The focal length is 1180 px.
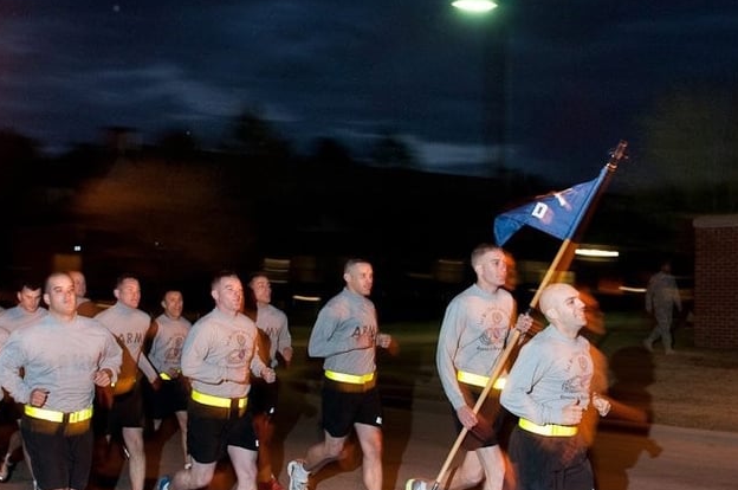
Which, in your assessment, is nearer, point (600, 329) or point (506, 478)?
point (506, 478)

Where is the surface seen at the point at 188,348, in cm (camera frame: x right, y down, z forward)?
(-117, 67, 762)

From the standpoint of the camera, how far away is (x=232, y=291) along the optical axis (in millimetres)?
7670

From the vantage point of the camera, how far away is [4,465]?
33.8 ft

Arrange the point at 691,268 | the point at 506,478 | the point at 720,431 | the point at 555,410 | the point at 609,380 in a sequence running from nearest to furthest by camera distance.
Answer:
the point at 555,410
the point at 506,478
the point at 720,431
the point at 609,380
the point at 691,268

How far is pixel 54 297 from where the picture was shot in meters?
6.66

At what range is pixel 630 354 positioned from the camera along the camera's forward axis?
20543mm

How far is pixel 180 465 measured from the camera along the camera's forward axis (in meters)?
11.2

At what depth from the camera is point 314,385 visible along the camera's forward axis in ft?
64.4

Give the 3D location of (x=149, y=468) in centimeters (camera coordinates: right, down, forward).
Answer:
(-208, 211, 1103)

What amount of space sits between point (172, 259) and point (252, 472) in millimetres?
17509

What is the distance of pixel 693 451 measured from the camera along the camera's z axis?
41.0 ft

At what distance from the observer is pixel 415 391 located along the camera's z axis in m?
18.2

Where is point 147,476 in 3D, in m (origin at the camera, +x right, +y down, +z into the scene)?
(-2.00, 2.09, 10.52)

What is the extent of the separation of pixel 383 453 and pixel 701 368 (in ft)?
27.0

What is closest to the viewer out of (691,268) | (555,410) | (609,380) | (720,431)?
(555,410)

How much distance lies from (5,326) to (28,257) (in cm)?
1942

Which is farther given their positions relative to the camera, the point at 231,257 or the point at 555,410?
the point at 231,257

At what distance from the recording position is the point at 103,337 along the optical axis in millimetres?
6841

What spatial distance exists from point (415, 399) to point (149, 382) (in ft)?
24.0

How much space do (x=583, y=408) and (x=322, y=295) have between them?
31.2m

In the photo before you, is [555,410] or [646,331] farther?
[646,331]

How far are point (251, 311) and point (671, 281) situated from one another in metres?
10.5
